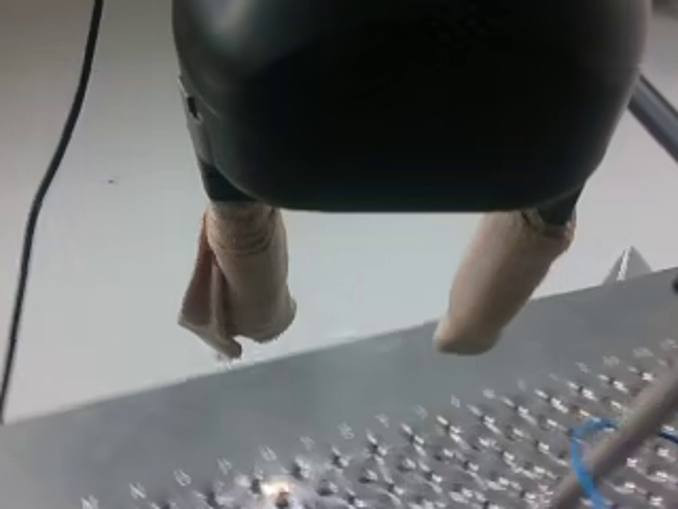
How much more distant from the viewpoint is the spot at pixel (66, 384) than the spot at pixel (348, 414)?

29.1 inches

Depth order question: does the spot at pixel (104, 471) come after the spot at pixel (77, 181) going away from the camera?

no

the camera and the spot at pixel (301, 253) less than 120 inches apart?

yes

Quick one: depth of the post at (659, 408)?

8.5 inches

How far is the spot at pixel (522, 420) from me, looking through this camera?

13.0 inches

